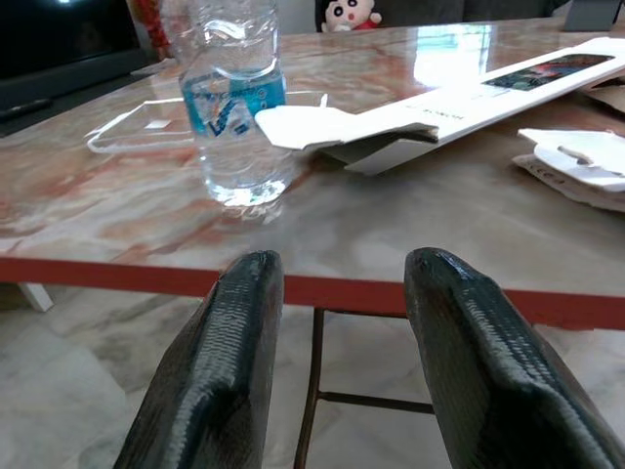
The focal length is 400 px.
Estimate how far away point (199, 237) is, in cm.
20.5
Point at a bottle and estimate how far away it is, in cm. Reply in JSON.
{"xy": [235, 80], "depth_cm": 18.8}
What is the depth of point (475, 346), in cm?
6.2
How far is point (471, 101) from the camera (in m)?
0.25
